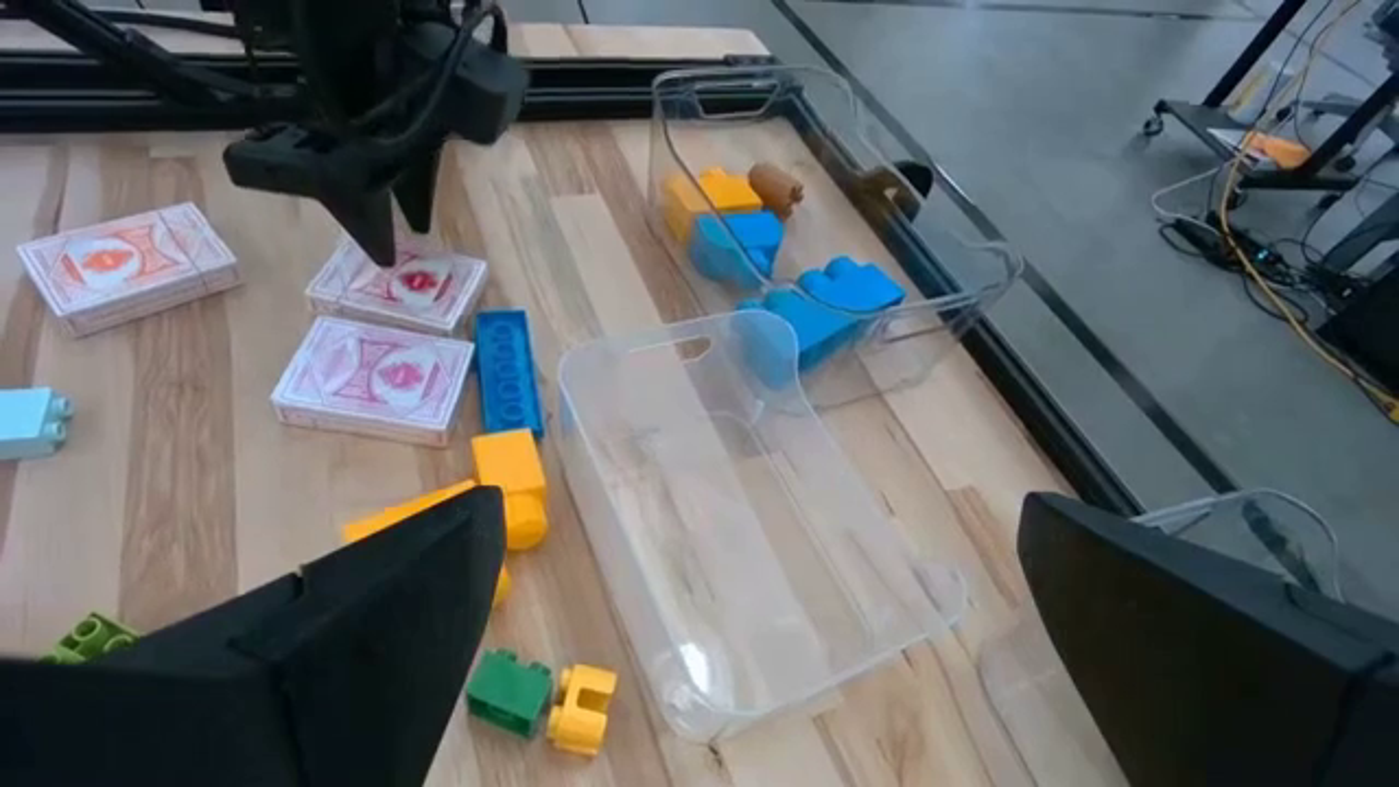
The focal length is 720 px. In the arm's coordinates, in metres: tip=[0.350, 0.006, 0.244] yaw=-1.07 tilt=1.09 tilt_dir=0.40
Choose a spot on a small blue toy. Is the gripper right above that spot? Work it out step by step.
Small blue toy: at (36, 412)
Going straight down, the gripper lands: below the image
Gap right in the image ≈ -0.298 m
Gap up in the image ≈ 0.164 m
Image right, in the arm's axes = (cos(yaw), sin(yaw)) = (cos(-1.07), sin(-1.07)) = (0.480, -0.877)
Image up, in the arm's axes = (-sin(yaw), cos(yaw)) = (0.877, 0.480)
Move = gap right * image right + gap up * image up = -0.298 * (0.480, -0.877) + 0.164 * (0.877, 0.480) = (0.001, 0.340) m
New position = tip + move = (0.350, 0.006) + (0.001, 0.340) = (0.351, 0.346) m
Distance to move = sqrt(0.001^2 + 0.340^2) = 0.340 m
Lined up (within 0.02 m)? 0.340 >= 0.02, so no
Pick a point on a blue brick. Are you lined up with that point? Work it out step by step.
Blue brick: at (512, 412)
Going straight down, the gripper lands: below the image
Gap right in the image ≈ -0.074 m
Gap up in the image ≈ 0.206 m
Image right, in the arm's axes = (cos(yaw), sin(yaw)) = (cos(-1.07), sin(-1.07)) = (0.480, -0.877)
Image up, in the arm's axes = (-sin(yaw), cos(yaw)) = (0.877, 0.480)
Move = gap right * image right + gap up * image up = -0.074 * (0.480, -0.877) + 0.206 * (0.877, 0.480) = (0.145, 0.164) m
New position = tip + move = (0.350, 0.006) + (0.145, 0.164) = (0.495, 0.170) m
Distance to move = sqrt(0.145^2 + 0.164^2) = 0.219 m
Lined up (within 0.02 m)? 0.219 >= 0.02, so no
